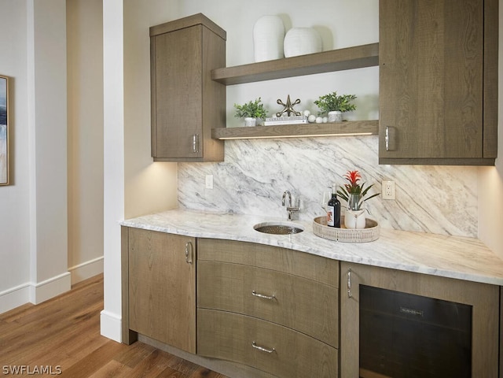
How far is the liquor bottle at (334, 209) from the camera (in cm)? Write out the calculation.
Opposite edges: (333, 185), (333, 227)
Physical size ≈ 24.6 cm
Apparent size = 227 − 185 = 42 px
Focal length ≈ 290 px
Depth = focal length × physical size / apparent size = 290 × 24.6 / 42 = 169.9 cm
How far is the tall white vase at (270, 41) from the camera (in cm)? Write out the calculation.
Opposite edges: (268, 15), (268, 61)
Physical size ≈ 33.0 cm
Apparent size = 61 − 15 = 46 px
Depth = focal length × physical size / apparent size = 290 × 33.0 / 46 = 208.0 cm
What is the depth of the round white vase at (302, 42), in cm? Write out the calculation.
Opposite edges: (283, 42), (322, 42)
Physical size ≈ 26.3 cm
Apparent size = 322 − 283 = 39 px
Depth = focal length × physical size / apparent size = 290 × 26.3 / 39 = 195.6 cm
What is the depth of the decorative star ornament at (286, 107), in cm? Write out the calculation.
Opposite edges: (276, 102), (300, 102)
Physical size ≈ 17.2 cm
Apparent size = 300 − 276 = 24 px
Depth = focal length × physical size / apparent size = 290 × 17.2 / 24 = 207.8 cm
